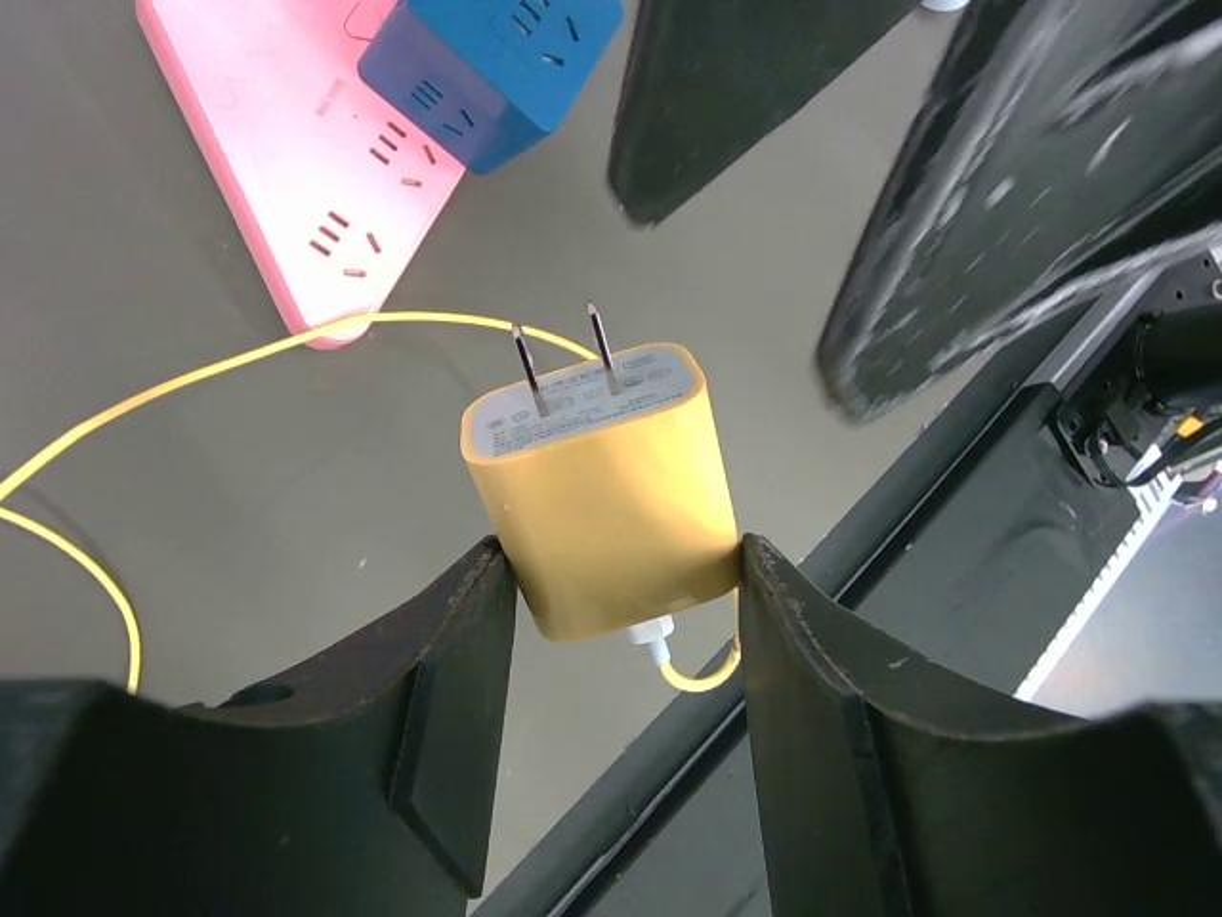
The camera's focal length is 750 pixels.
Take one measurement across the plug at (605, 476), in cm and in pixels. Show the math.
True size ~ 4.8 cm
Opposite edges: (566, 369), (657, 617)
Size in the image = sqrt((657 - 566)**2 + (617 - 369)**2) = 264 px
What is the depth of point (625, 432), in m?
0.118
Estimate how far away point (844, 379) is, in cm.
8.2
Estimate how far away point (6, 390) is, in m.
0.254
